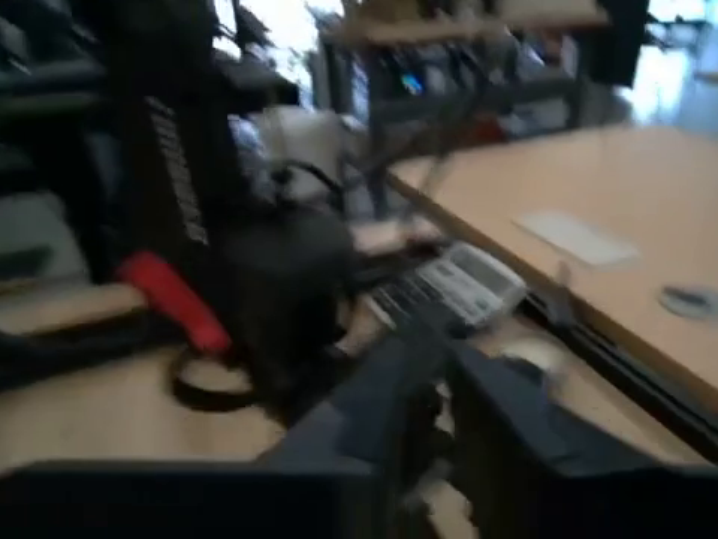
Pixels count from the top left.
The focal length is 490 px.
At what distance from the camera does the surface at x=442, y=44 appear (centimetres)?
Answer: 219.9 cm
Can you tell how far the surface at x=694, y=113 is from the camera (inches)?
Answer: 138.5 in
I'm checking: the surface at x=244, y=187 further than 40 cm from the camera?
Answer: No
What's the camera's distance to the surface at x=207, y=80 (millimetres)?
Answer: 278 mm
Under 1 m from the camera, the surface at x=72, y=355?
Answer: Yes
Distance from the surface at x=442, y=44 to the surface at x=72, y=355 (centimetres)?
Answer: 214.0 cm
